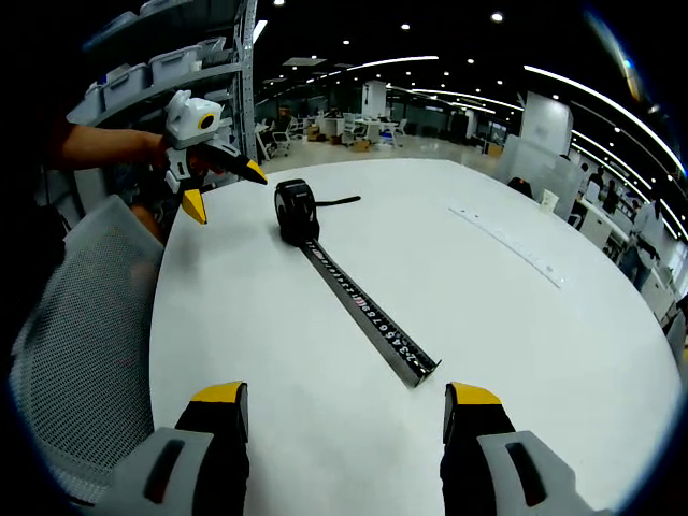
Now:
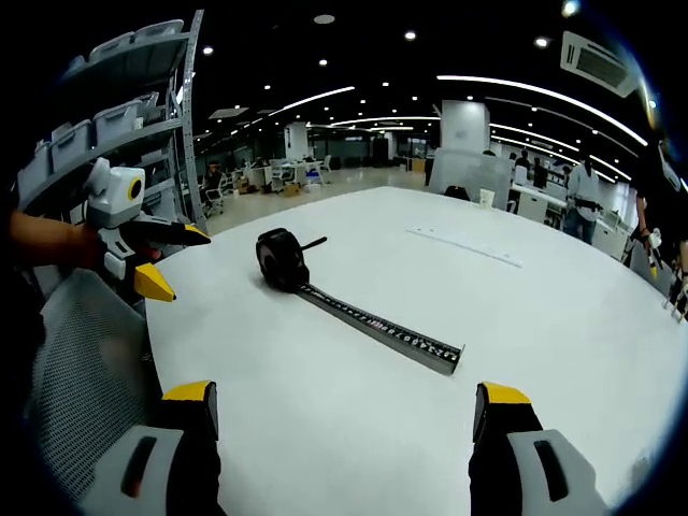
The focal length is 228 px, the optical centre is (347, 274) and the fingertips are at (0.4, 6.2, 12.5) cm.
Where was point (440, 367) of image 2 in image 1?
[405, 373]
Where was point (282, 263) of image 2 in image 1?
[291, 215]
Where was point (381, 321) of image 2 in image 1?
[366, 300]
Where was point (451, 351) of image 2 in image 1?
[423, 361]
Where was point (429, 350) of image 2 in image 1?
[400, 351]
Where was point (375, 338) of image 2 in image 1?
[354, 316]
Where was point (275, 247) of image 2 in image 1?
[288, 198]
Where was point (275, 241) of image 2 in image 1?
[289, 191]
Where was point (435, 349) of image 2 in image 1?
[408, 352]
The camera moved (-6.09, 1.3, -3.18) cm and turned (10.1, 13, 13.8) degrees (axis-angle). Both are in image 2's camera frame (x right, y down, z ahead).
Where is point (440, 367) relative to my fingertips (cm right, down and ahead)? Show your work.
Match in image 1: (405, 373)
Lens distortion: too large to triangulate
Depth ≈ 20.6 cm
Right of the camera ≈ 9.5 cm
Down from the camera ≈ 9.4 cm
Offset = (right, down, depth) - fingertips = (9.5, 9.4, 20.6) - (0.4, 6.2, 12.5) = (9.1, 3.2, 8.1) cm
If I closed now, would that point be between the fingertips? no
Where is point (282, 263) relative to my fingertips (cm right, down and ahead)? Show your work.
Match in image 1: (291, 215)
Lens distortion: small
Without the rotation = (291, 215) rotated by (-10.1, -13, -13.8) degrees = (226, 275)
Disparity in x = 226 - 282 = -56 px
Pixels from centre = 226 - 347 = -121 px
Depth = (focal length * move right - pixels from centre * move ahead) / disparity = (228 * (-6.09) - (-121) * (-3.18)) / (-56) = (-1388.52 - 384.78) / (-56) = -1773.3 / (-56) = 31.7 cm
Right of the camera ≈ -9.4 cm
Down from the camera ≈ -1.6 cm
Offset = (right, down, depth) - fingertips = (-9.4, -1.6, 31.7) - (0.4, 6.2, 12.5) = (-9.8, -7.8, 19.2) cm
If I closed now, would that point be between the fingertips? no
